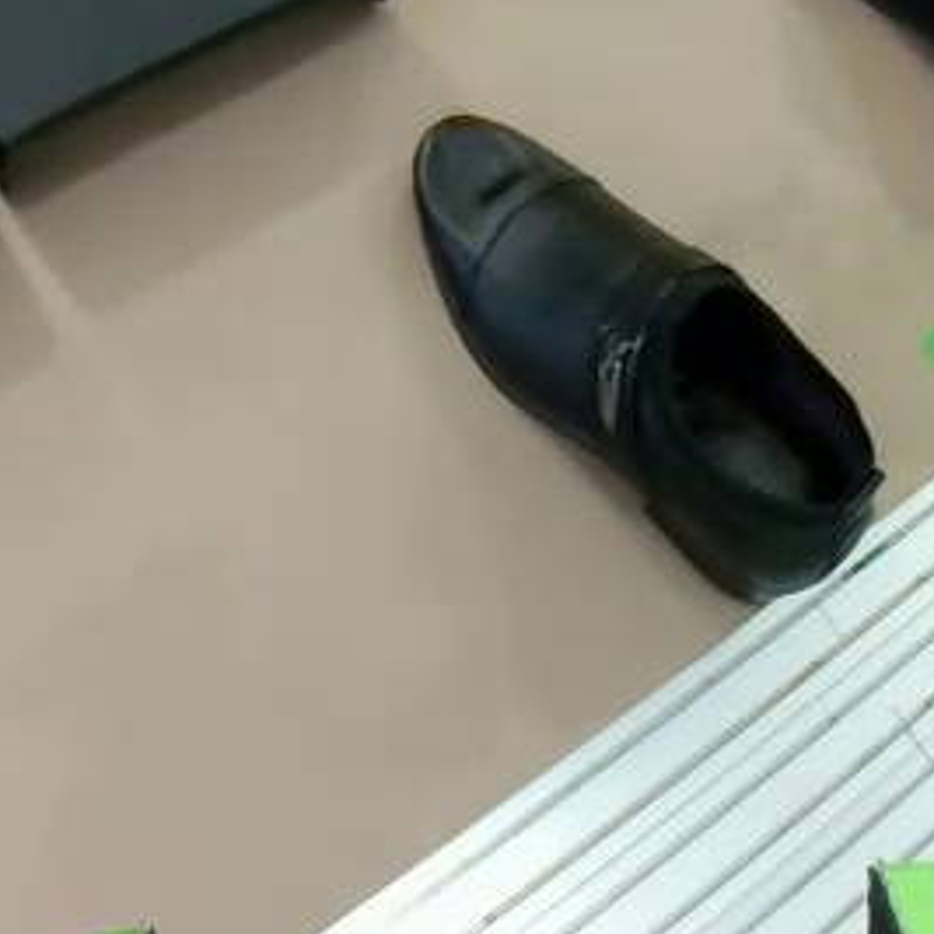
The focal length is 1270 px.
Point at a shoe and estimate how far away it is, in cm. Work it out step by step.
Position in the image: (603, 323)
Opposite edges: (560, 429), (711, 260)
Span in pixels = √((711 - 560)² + (429 - 260)²) = 227 px
Actual span ≈ 9.8 cm
Distance from the camera = focal length × actual span / span in pixels = 1270 × 9.8 / 227 = 54.8 cm
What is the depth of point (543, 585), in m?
0.552
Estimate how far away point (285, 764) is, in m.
0.513
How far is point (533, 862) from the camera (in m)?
0.659
